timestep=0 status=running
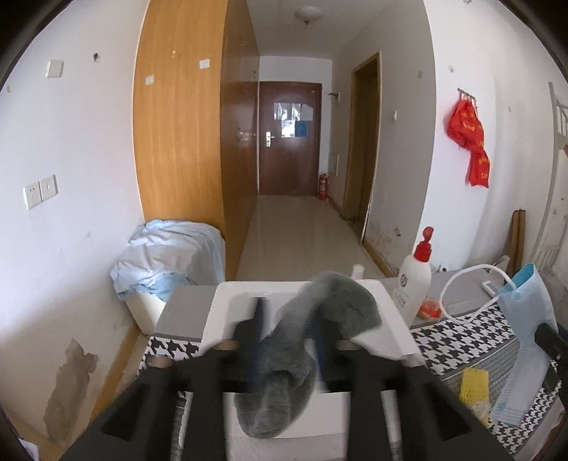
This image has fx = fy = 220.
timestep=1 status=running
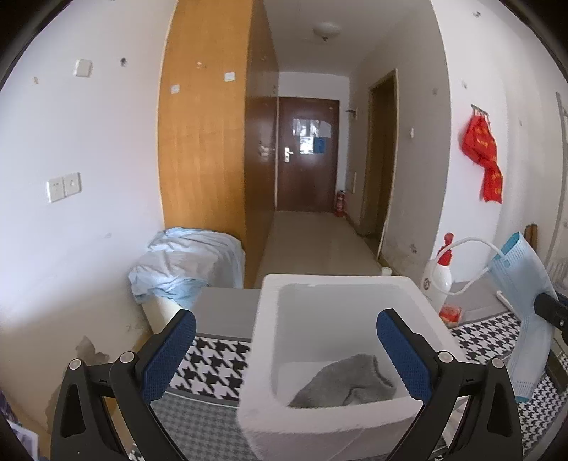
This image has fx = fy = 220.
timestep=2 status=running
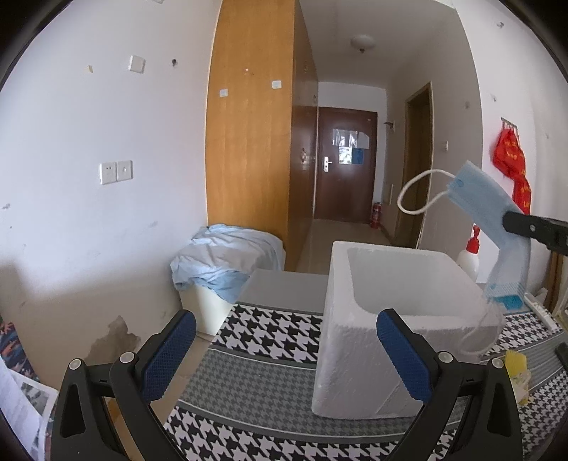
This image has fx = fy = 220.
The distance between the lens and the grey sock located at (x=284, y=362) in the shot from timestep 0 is 9.1 cm.
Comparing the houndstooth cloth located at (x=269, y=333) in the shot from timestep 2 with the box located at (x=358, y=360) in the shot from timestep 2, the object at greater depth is the houndstooth cloth.
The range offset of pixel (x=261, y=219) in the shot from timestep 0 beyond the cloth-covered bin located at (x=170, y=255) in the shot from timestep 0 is 182.0 cm.
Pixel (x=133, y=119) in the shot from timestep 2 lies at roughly 68.0 cm from the camera.
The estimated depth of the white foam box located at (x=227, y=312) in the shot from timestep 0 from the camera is 18.9 cm.
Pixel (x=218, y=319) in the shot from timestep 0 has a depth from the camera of 18.0 cm.
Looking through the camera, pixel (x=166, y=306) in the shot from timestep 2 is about 111.3 cm away.
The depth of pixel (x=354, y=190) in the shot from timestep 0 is 269.2 cm.
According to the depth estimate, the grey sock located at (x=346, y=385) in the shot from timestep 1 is 22.1 cm from the camera.
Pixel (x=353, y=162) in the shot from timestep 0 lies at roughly 251.9 cm from the camera.
